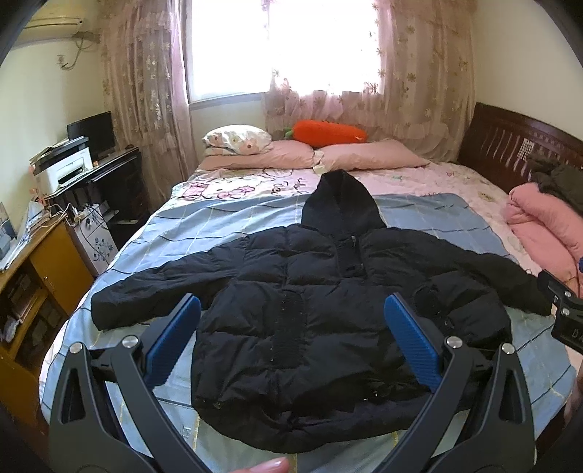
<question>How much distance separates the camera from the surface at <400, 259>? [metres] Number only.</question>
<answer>0.493</answer>
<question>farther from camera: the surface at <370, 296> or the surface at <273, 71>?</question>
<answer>surface at <273, 71></answer>
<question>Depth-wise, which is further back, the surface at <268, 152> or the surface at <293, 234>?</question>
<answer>surface at <268, 152></answer>
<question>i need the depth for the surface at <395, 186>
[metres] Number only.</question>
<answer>0.935</answer>
